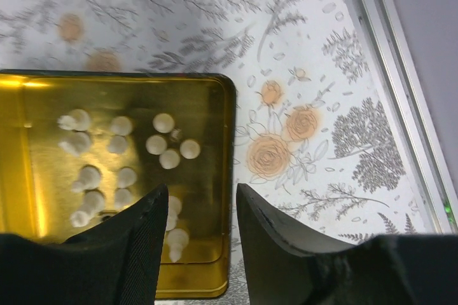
Question: Give the along-axis distance from the fingertip plane to the gold tin near (2, 159).
A: 4 cm
B: 3 cm
C: 7 cm
D: 11 cm
Answer: A

